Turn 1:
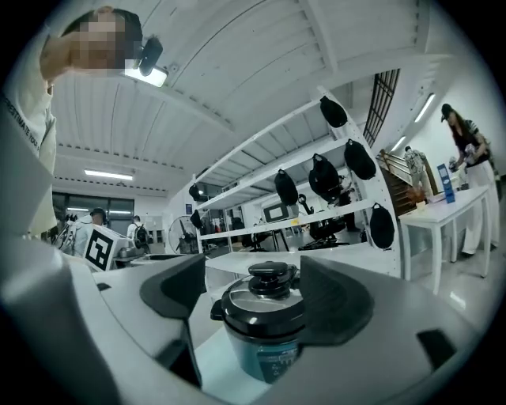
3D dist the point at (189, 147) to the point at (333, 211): 2.8 meters
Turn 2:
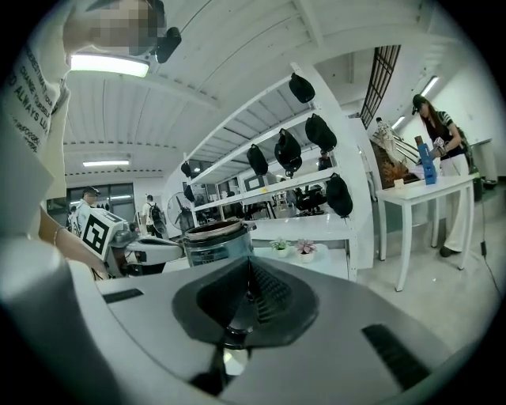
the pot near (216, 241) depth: 0.3 meters
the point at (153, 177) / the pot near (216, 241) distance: 5.3 meters
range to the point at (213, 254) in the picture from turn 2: 0.3 meters
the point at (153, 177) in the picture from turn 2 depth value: 4.0 meters
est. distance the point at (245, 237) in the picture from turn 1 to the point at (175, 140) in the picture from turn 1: 2.7 meters
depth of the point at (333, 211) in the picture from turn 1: 0.7 meters
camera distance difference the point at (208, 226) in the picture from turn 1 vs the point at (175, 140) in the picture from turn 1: 3.2 meters
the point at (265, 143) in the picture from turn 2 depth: 1.0 meters
